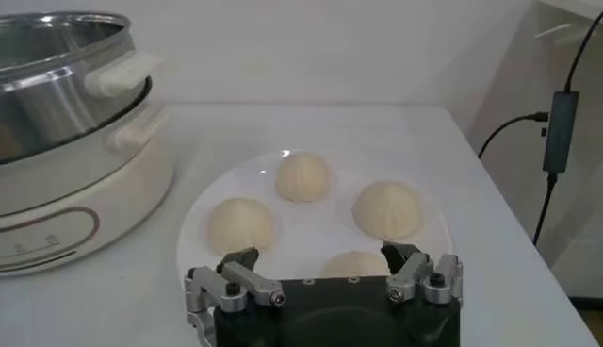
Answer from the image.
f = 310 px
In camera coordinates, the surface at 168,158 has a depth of 47.7 centimeters.
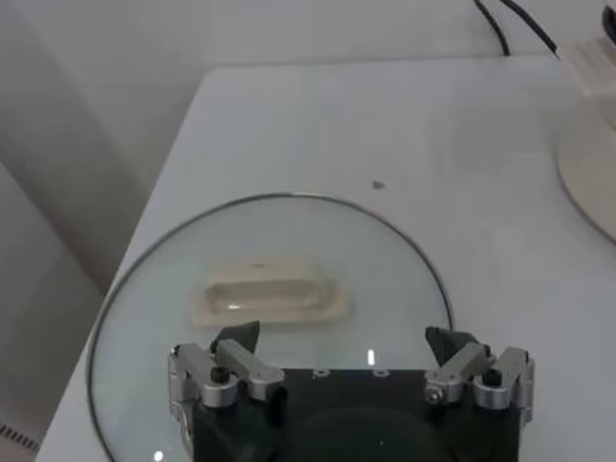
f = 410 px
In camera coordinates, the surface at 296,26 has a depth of 59.6 centimeters.
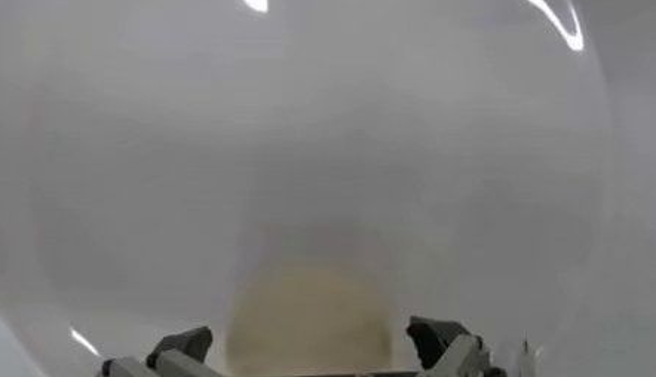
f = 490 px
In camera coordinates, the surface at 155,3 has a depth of 24.5 centimeters.
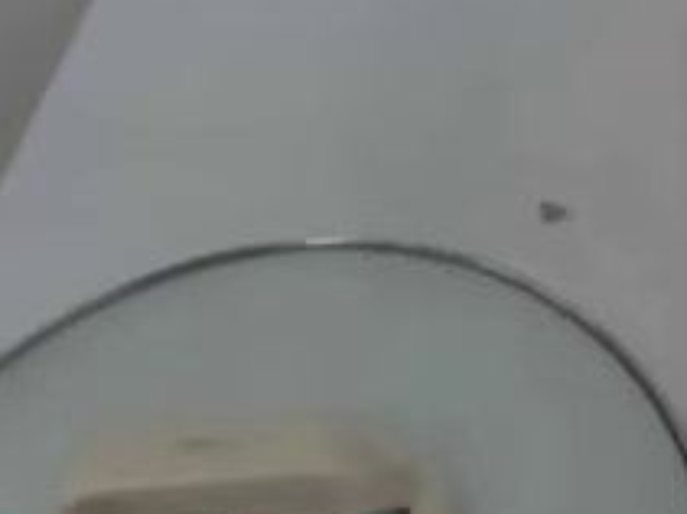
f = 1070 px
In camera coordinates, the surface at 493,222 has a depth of 44.5 centimeters.
